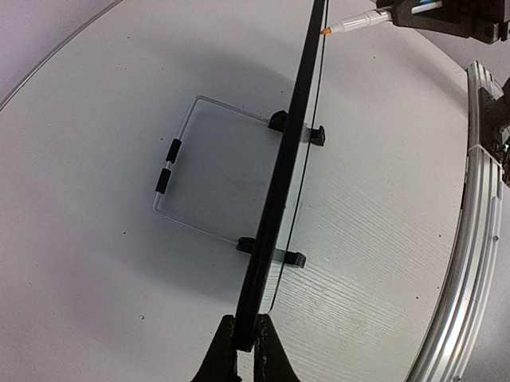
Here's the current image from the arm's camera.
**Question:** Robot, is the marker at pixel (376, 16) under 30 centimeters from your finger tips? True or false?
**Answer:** true

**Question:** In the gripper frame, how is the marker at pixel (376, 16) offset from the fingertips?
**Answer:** right 8.1 centimeters, up 12.6 centimeters, forward 10.7 centimeters

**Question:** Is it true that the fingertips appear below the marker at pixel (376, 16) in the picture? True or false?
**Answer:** true

